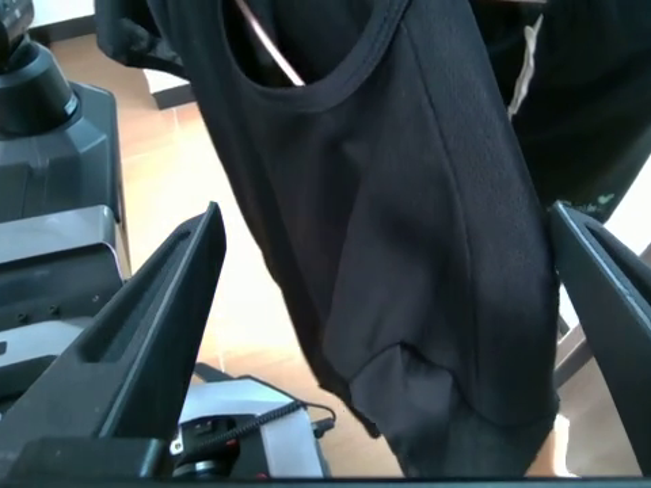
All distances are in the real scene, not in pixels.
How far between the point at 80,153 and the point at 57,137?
0.102ft

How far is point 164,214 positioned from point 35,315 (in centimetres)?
118.6

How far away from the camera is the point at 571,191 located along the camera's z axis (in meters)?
0.60

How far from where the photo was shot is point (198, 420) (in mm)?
917

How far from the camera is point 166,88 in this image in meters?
1.84

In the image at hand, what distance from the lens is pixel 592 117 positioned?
512mm

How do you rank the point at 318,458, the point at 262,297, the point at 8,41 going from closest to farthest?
the point at 8,41
the point at 318,458
the point at 262,297

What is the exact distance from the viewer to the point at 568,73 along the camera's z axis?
49.2 centimetres

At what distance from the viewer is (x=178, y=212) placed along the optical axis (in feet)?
5.05

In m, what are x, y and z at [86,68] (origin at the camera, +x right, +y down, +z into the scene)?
(-1.109, -0.816, 2.071)

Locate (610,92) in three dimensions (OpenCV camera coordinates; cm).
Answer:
(33.2, -17.6, 48.3)

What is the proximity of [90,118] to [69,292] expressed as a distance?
0.21 meters

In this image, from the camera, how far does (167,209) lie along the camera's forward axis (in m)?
1.55

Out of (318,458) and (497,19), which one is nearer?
(497,19)

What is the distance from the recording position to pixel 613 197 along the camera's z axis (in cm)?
59.0

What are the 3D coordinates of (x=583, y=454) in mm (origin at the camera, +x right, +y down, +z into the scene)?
(616, 503, 988)

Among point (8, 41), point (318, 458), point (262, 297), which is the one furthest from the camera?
point (262, 297)

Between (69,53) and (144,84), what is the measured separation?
522mm

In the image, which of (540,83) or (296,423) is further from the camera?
(296,423)

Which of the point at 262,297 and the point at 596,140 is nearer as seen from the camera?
the point at 596,140

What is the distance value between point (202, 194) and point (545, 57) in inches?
50.87

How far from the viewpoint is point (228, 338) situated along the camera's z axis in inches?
49.04

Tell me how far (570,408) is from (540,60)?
88.8 centimetres
